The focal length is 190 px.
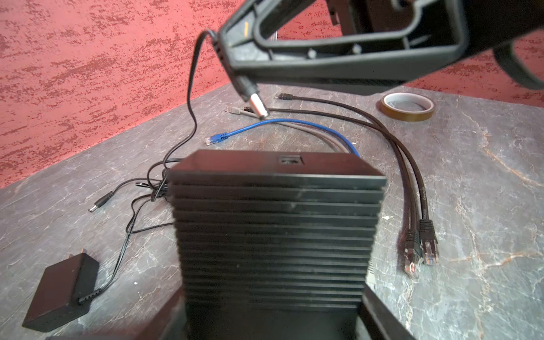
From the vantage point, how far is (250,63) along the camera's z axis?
72 millimetres

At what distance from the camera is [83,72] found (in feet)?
1.24

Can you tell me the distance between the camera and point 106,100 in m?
0.42

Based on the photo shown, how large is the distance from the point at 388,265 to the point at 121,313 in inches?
10.12

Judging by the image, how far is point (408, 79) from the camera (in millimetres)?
73

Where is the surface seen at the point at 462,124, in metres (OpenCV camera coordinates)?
(0.336, -0.072, 0.334)

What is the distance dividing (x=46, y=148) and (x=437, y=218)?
657 millimetres

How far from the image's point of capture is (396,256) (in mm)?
192

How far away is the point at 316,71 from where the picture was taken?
7.3cm

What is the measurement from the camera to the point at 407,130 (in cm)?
34.0

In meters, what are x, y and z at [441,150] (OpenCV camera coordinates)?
(0.263, -0.026, 0.293)

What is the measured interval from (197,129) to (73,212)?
234 millimetres

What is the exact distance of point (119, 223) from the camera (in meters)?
0.25

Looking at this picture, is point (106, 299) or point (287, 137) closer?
point (106, 299)

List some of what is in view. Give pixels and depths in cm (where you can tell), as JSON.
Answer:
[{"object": "switch", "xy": [276, 235]}, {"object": "plug", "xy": [256, 102], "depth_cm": 7.9}]

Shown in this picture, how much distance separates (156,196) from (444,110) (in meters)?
0.53
